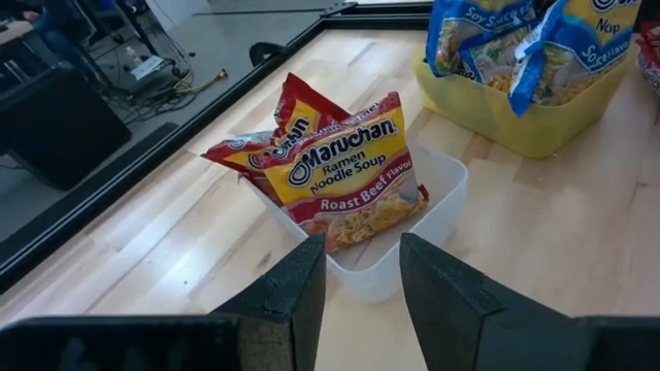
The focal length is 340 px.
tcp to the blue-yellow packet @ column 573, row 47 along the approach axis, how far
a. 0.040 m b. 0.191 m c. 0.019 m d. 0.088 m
b.
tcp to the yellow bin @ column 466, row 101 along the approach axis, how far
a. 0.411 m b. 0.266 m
b.
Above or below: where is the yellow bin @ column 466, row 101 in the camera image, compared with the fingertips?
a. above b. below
a.
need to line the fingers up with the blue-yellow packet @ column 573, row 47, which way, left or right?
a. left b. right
b.
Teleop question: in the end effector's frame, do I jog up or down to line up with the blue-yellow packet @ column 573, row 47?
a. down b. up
b.
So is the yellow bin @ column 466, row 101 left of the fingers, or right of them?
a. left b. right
b.
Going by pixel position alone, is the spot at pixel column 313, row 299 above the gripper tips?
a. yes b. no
b.
